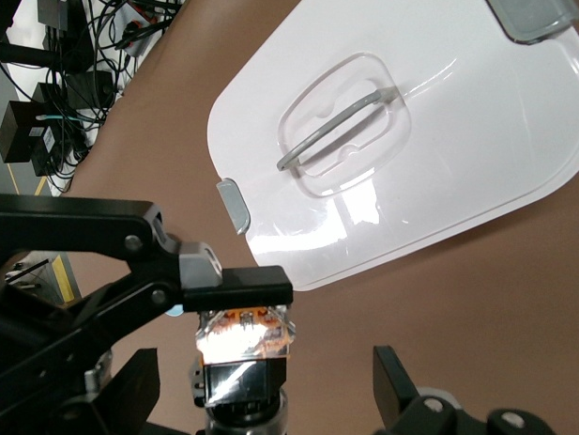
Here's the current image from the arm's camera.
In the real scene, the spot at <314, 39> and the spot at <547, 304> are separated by 0.35 m, point to point.
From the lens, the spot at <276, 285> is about 0.20 m away.
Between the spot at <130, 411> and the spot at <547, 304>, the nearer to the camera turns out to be the spot at <130, 411>.
